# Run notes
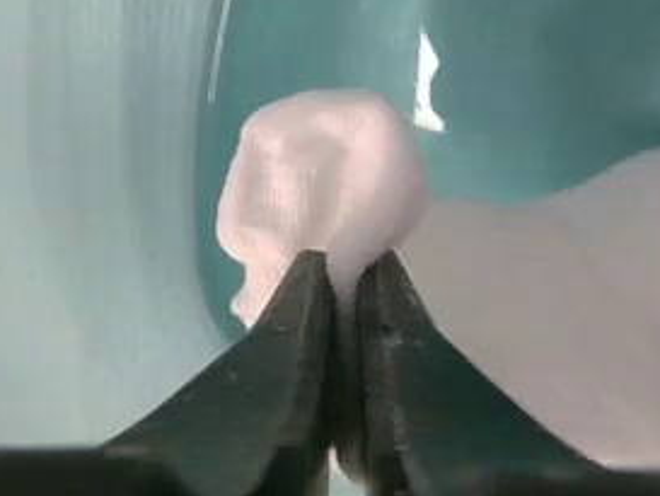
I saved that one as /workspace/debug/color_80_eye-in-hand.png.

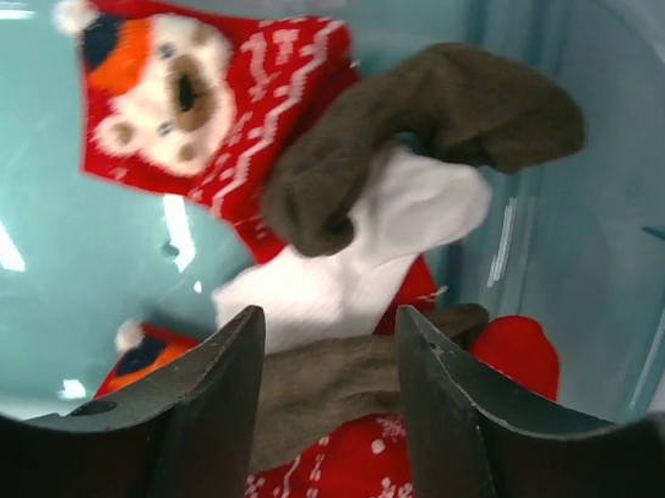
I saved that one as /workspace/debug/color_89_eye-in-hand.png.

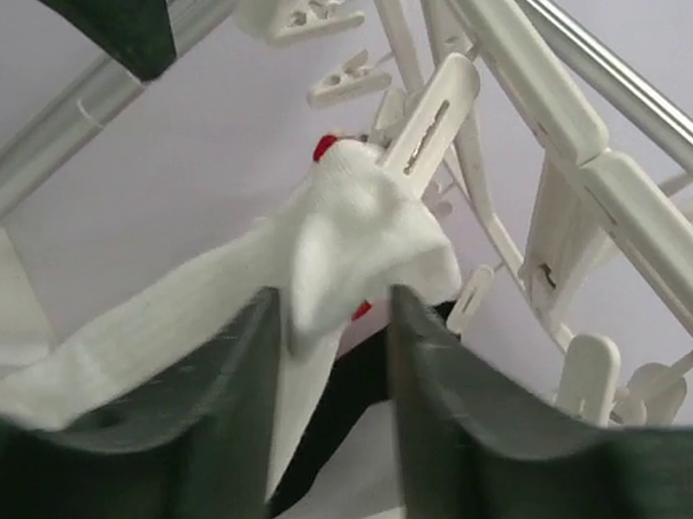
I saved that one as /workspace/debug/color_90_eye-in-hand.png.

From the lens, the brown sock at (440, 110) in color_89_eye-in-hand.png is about six inches away.
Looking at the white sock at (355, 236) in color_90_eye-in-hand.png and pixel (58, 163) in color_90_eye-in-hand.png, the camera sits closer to the white sock at (355, 236) in color_90_eye-in-hand.png.
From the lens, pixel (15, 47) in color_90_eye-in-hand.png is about twenty-five inches away.
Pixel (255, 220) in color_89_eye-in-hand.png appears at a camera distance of seven inches.
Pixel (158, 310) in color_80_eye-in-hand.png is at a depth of eleven inches.
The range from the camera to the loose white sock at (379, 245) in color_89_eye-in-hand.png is seven inches.
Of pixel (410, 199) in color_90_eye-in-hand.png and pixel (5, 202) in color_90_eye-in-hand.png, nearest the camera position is pixel (410, 199) in color_90_eye-in-hand.png.
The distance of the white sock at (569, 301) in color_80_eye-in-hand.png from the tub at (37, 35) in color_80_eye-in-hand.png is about six inches.
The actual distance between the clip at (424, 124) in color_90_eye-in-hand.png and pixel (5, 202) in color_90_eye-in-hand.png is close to fourteen inches.
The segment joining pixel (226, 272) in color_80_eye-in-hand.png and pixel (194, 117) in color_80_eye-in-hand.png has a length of two inches.
